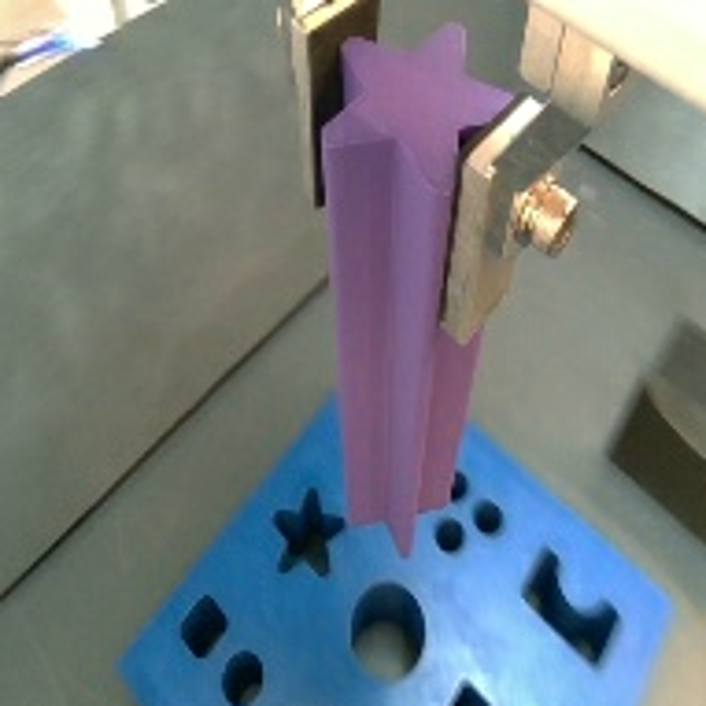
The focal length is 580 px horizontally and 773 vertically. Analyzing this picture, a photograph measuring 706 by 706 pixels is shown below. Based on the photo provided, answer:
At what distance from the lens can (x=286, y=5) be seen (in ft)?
0.46

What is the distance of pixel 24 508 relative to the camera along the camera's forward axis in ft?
1.27

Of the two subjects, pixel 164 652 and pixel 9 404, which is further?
pixel 9 404

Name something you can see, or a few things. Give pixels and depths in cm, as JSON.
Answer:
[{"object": "blue block", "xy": [253, 670], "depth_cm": 33.4}]

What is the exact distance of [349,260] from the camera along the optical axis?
0.15m

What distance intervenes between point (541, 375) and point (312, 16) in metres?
0.37

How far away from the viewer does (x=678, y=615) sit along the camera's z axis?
1.222 ft

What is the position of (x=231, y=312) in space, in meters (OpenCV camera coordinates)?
(-0.097, -0.024, 0.463)

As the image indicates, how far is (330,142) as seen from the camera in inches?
5.17

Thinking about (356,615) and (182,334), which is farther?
(182,334)

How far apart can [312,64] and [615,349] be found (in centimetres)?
41.1

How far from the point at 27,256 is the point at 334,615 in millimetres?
268

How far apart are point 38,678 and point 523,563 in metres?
0.30

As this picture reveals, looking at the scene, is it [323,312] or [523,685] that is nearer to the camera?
[523,685]

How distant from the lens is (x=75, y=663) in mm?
364

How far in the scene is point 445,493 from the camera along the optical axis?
0.756 ft

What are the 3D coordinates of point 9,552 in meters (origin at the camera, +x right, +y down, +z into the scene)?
(-0.226, 0.098, 0.381)

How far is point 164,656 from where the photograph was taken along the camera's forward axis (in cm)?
31.8
